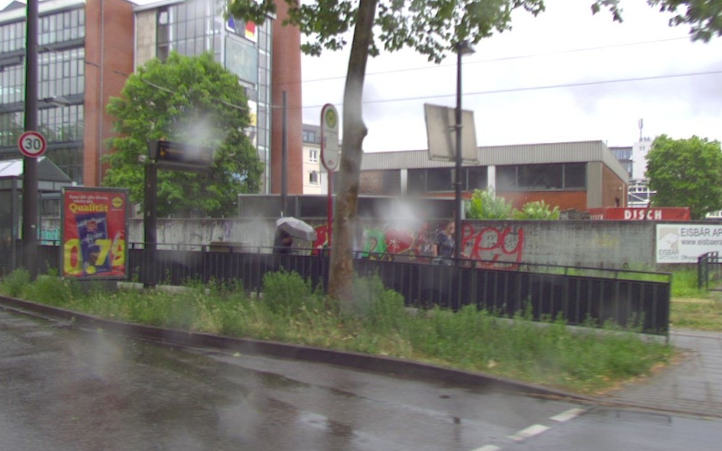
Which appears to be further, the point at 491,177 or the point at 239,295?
the point at 491,177

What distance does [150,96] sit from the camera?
37439mm

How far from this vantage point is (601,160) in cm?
2454

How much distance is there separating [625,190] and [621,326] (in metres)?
28.8

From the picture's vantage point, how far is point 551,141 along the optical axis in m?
25.2

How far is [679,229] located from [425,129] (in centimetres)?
1417

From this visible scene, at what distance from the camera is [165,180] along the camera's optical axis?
121 feet

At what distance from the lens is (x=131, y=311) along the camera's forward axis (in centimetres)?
999

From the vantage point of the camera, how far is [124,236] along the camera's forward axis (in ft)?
43.3

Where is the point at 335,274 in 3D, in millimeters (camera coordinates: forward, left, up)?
(9012, 368, -674)

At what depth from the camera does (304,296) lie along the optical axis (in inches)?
365

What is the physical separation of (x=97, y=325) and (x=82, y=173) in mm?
37389

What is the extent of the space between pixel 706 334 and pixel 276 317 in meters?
6.65

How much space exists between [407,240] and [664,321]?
43.1ft

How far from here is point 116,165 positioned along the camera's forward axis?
3949 centimetres

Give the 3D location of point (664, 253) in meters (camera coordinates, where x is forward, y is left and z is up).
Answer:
(20.11, -9.80, -0.87)

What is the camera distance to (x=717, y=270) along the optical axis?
62.8ft

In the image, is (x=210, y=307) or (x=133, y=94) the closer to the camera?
(x=210, y=307)

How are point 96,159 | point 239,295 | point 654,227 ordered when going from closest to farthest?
point 239,295 < point 654,227 < point 96,159

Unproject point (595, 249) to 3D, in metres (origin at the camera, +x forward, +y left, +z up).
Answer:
(20.20, -7.59, -0.76)

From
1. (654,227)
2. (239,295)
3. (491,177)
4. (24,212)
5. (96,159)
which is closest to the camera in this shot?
(239,295)

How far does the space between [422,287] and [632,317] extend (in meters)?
3.18

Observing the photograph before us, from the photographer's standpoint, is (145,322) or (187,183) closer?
(145,322)
